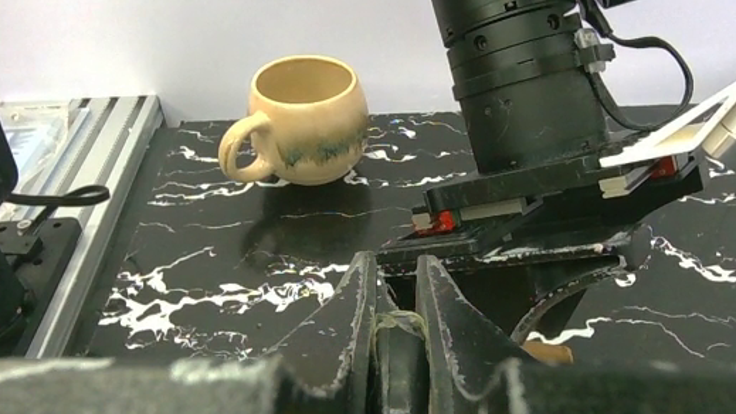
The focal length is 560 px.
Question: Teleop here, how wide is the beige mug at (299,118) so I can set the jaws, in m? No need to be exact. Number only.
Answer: 0.10

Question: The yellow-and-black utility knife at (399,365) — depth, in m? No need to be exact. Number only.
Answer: 0.10

